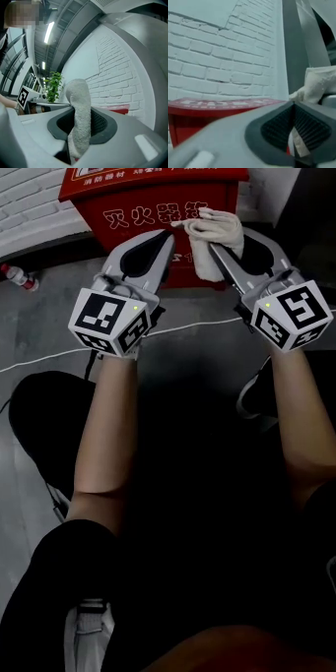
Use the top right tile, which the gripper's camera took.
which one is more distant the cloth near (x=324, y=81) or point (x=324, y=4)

point (x=324, y=4)

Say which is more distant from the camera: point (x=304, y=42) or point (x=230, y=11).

point (x=230, y=11)

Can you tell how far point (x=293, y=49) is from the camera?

50.8 cm

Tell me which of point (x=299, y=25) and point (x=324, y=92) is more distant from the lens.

point (x=299, y=25)

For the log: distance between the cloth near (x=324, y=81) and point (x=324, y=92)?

1.9 cm

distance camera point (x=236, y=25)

51.8 cm

